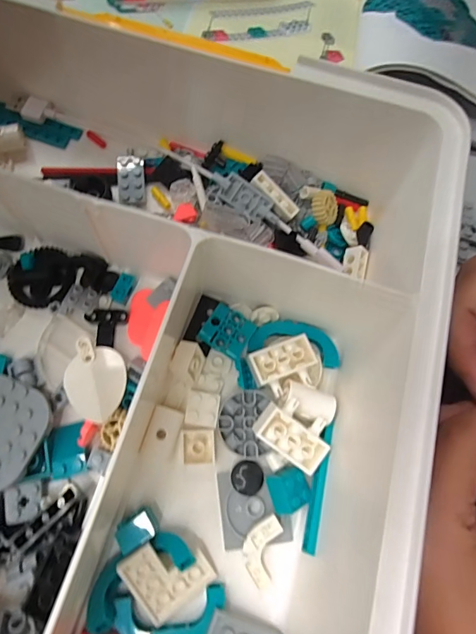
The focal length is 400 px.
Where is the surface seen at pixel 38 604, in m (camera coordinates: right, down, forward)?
(-0.079, 0.113, 0.160)

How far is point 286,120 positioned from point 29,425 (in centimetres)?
20.4

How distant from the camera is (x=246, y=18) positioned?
0.976 ft

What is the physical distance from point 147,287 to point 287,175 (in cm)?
10.6

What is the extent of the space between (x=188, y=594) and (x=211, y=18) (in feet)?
1.225

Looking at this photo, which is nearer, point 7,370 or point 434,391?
point 434,391

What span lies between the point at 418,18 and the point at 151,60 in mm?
207

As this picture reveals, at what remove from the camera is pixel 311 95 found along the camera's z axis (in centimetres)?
19.6

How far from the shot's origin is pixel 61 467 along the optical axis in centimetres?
18.2

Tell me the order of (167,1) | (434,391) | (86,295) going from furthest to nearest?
(167,1) > (86,295) > (434,391)

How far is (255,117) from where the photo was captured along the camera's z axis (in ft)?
0.716

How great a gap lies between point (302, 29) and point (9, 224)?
26.4 cm

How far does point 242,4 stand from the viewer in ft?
0.998

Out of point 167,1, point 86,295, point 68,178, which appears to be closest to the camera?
point 86,295

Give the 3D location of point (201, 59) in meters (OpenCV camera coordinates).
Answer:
(-0.019, -0.132, 0.192)

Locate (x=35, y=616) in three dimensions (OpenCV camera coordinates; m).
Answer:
(-0.080, 0.116, 0.159)

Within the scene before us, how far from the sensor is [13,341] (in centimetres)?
20.5

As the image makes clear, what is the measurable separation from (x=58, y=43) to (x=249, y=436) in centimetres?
23.4

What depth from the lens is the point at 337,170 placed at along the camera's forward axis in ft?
0.777

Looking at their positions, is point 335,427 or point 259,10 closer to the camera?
point 335,427

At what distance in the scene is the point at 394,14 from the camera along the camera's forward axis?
0.920 ft

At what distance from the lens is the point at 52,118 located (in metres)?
0.241

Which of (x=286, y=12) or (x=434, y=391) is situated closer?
(x=434, y=391)
